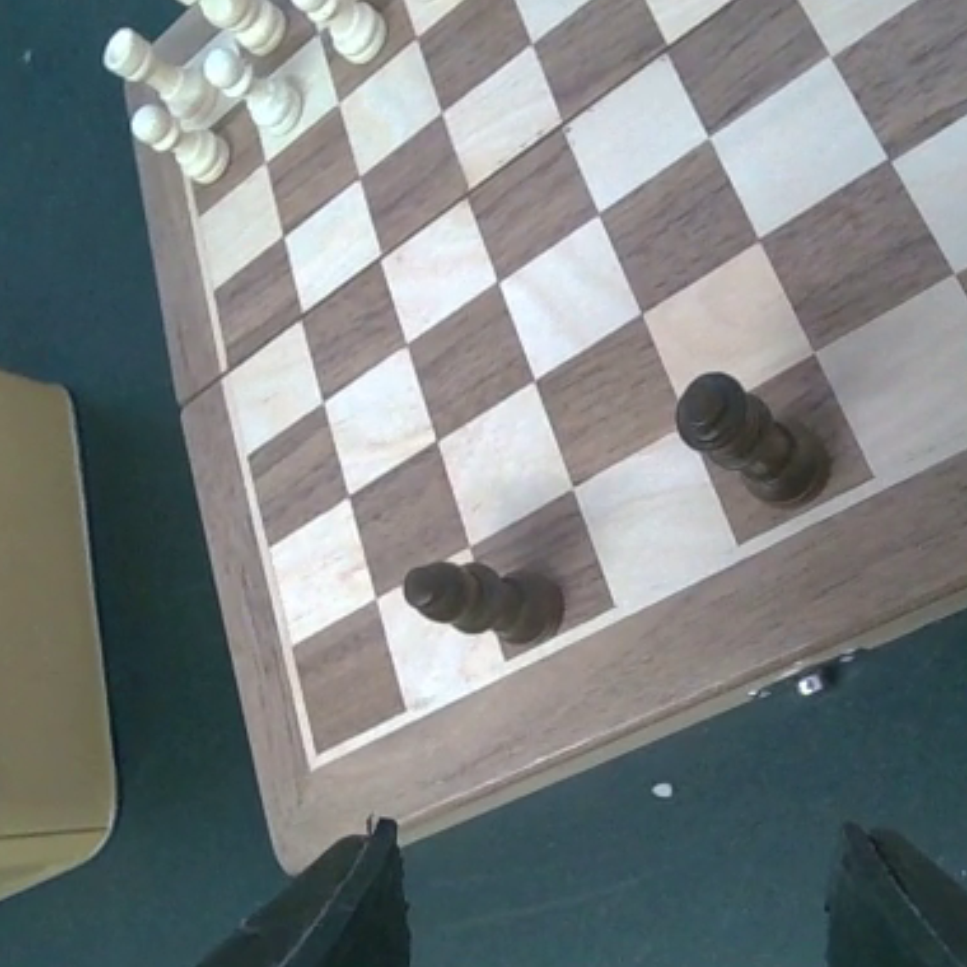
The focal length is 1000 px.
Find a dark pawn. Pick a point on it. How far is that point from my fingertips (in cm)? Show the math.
Where the fingertips would meet: at (616, 884), depth ≈ 9.6 cm
Dark pawn: at (464, 596), depth ≈ 19.7 cm
Ahead = object depth − fingertip depth = 19.7 − 9.6 = 10.1 cm
Right of the fingertips ≈ -2.7 cm
Down from the fingertips ≈ -2.2 cm
Distance = √(ahead² + right² + down²) = √(10.1² + (-2.7)² + (-2.2)²) = 10.7 cm
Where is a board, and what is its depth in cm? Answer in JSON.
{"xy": [917, 179], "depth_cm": 20.0}
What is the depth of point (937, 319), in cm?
19.3
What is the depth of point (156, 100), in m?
0.33
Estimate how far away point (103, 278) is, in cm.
37.9
